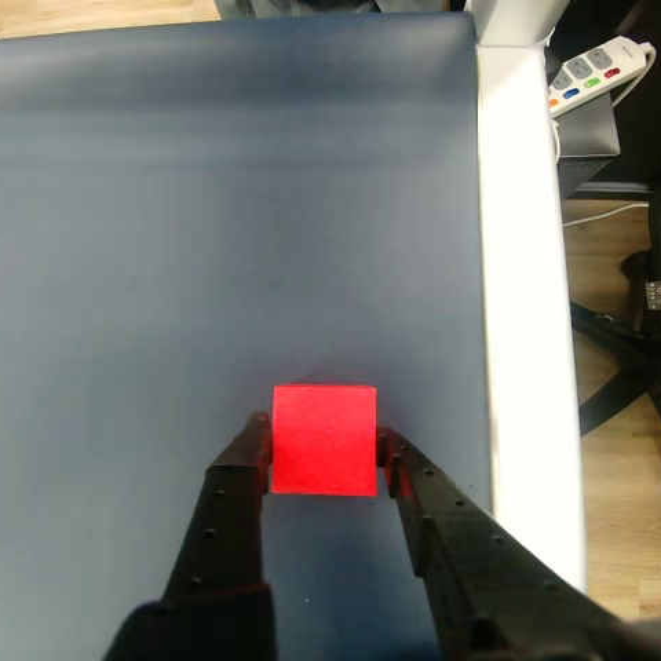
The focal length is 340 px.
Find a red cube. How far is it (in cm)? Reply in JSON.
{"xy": [324, 438], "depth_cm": 12.5}
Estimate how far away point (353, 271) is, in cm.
17.5
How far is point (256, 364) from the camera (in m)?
0.173
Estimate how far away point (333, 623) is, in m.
0.147
